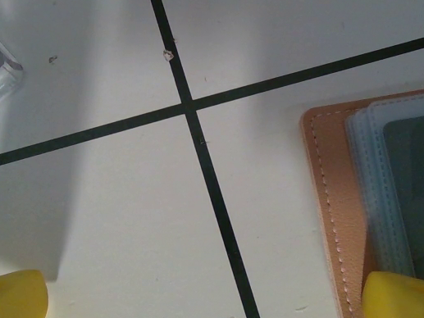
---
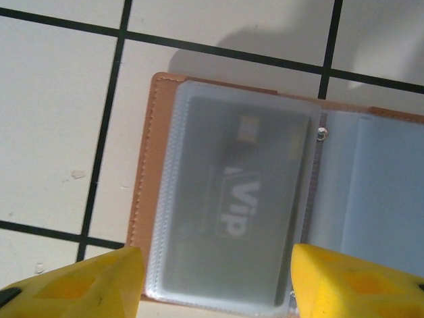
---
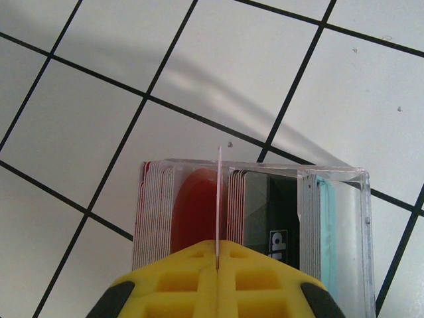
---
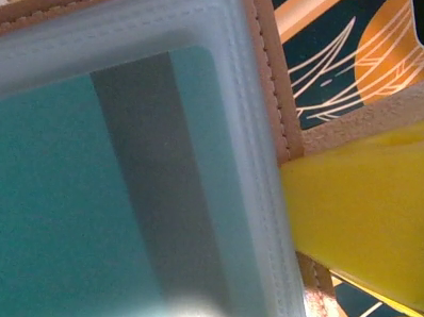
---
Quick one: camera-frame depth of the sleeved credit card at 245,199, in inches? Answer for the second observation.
approx. 4.6 inches
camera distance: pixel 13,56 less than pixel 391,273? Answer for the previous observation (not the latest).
no
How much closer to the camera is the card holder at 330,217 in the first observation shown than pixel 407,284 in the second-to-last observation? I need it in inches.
2.1 inches
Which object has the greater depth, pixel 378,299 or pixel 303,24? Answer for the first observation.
pixel 303,24
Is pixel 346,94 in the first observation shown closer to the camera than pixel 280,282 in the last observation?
no
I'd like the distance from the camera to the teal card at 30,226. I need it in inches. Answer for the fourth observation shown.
approx. 2.7 inches
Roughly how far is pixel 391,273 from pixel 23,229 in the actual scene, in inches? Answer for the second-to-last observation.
approx. 10.3 inches
